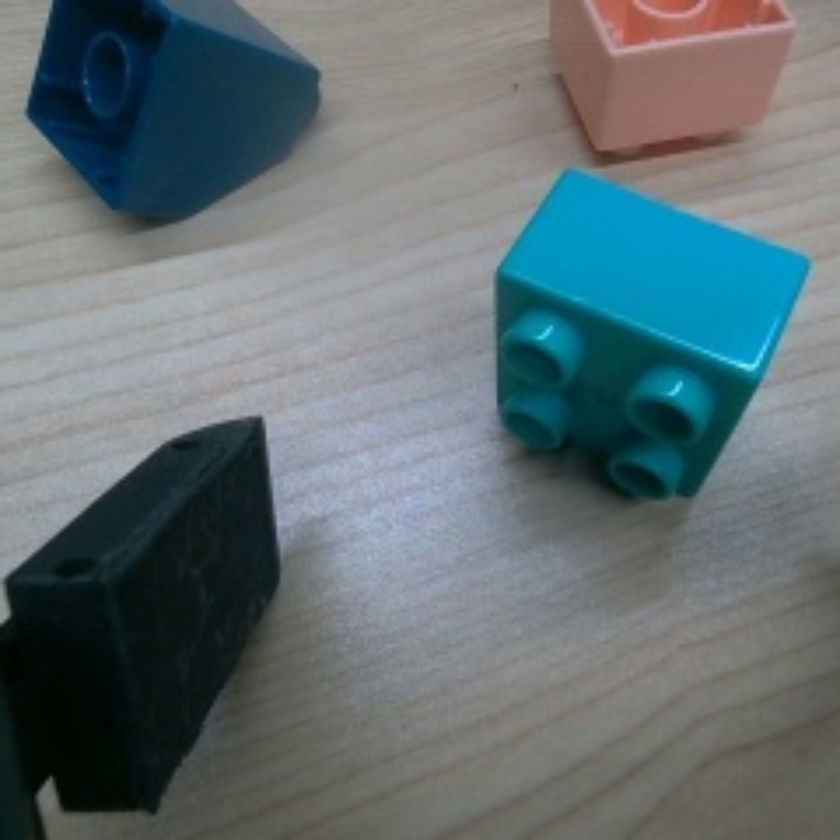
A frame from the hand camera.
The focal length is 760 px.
For a two-finger grasp, how wide is the teal block? Roughly is fine.
About 3 centimeters.
